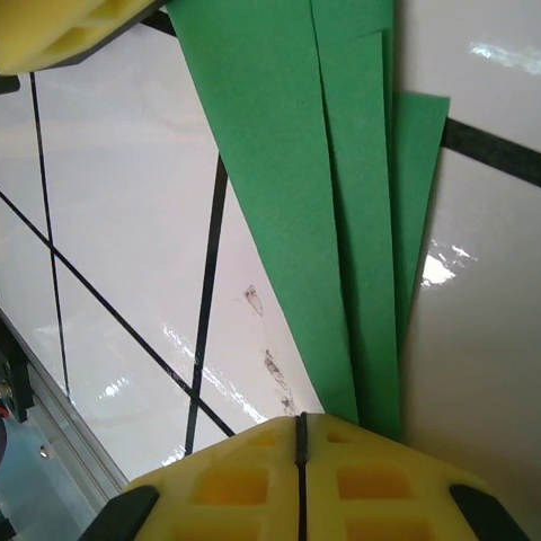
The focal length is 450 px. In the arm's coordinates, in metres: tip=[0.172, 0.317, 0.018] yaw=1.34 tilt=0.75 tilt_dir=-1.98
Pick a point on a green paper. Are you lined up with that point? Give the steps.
Green paper: pixel (249, 50)
Going straight down, the gripper lands at: (329, 418)
Gap right in the picture ≈ -0.013 m
Gap up in the picture ≈ 0.075 m
Picture right, in the arm's axes = (cos(yaw), sin(yaw)) = (cos(1.34), sin(1.34)) = (0.229, 0.973)
Picture up, in the arm's axes = (-sin(yaw), cos(yaw)) = (-0.973, 0.229)
Move = gap right · picture right + gap up · picture up = -0.013 · (0.229, 0.973) + 0.075 · (-0.973, 0.229) = (-0.076, 0.005) m
Goal = tip + move = (0.172, 0.317) + (-0.076, 0.005) = (0.096, 0.322) m
Distance to move = √((-0.076)² + 0.005²) = 0.076 m
Lined up (within 0.02 m)? 0.076 ≥ 0.02, so no
